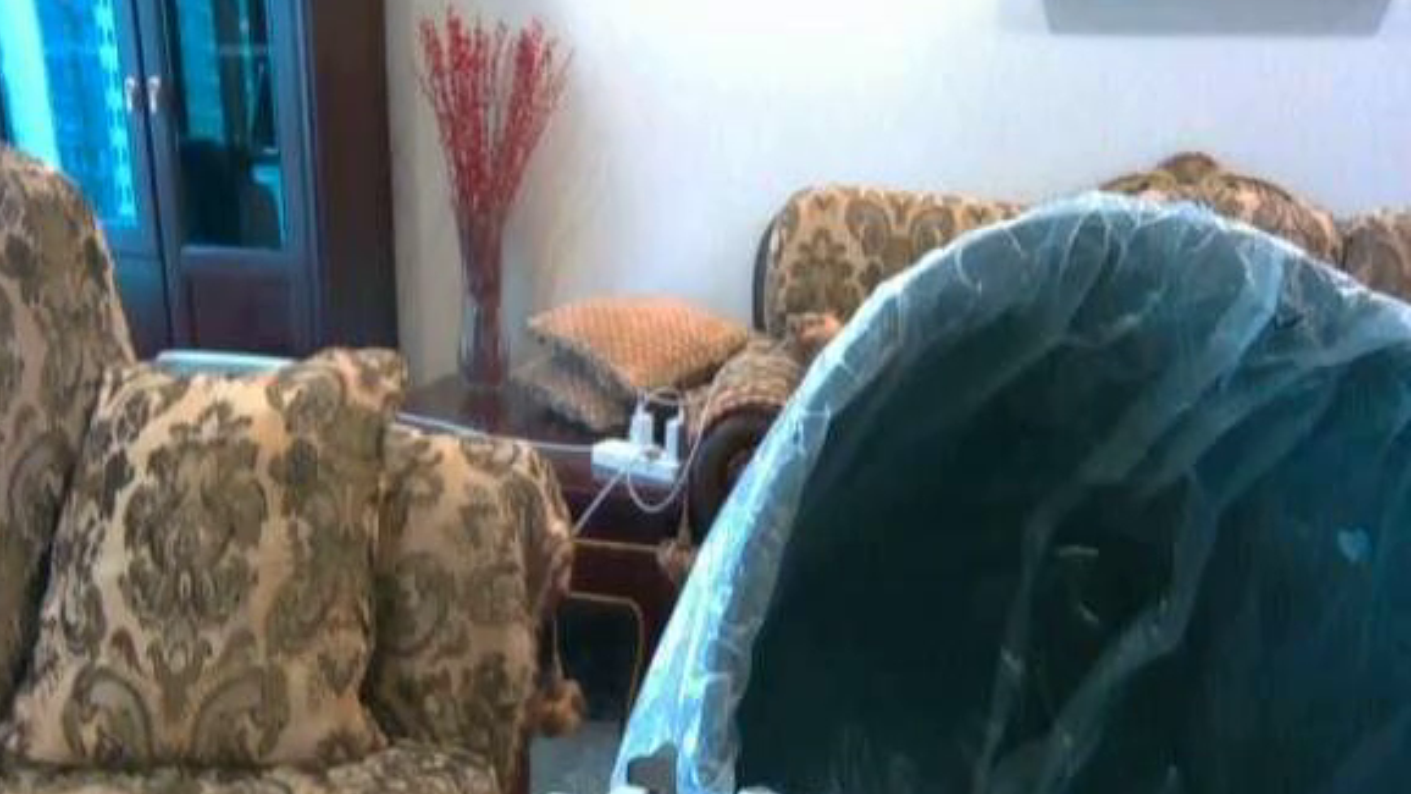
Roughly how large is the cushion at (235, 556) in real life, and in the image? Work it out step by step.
Real size ≈ 38.0 cm
Opposite edges: (54, 546), (370, 565)
Apparent size = √((370 - 54)² + (565 - 546)²) = 317 px
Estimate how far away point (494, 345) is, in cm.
220.4
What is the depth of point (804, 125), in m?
2.134
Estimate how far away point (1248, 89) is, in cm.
194.0
